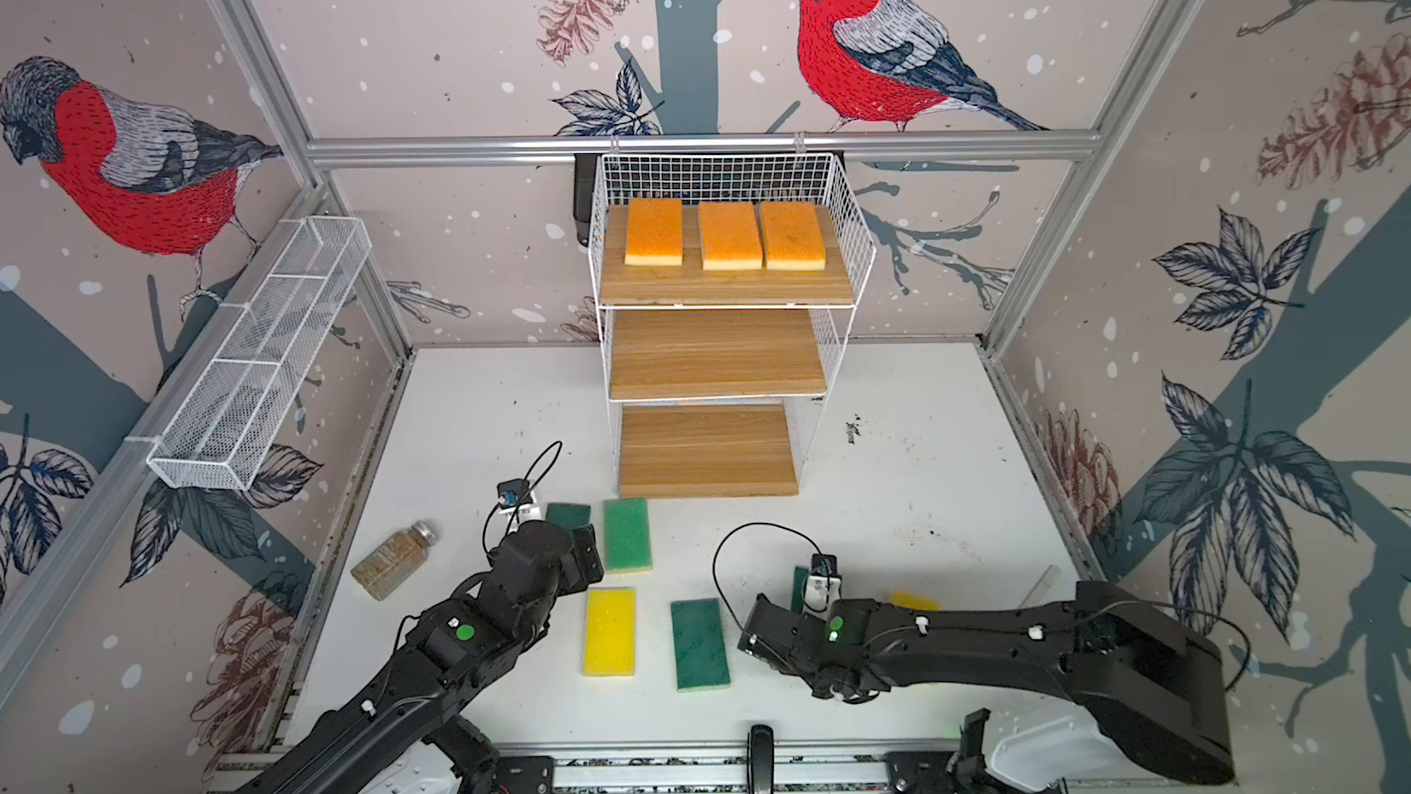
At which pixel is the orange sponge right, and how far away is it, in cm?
(793, 239), 74.7 cm
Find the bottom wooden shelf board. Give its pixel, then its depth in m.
(666, 452), 1.060 m
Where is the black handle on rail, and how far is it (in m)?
(759, 743), 0.750 m
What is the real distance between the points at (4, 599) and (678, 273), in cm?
69.6
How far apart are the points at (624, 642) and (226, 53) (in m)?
0.94
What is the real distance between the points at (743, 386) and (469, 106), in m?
0.58
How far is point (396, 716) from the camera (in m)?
0.50
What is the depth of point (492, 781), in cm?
68.1
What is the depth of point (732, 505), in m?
1.00
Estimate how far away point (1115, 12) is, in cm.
82.8
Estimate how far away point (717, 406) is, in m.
1.15
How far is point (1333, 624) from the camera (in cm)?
61.6
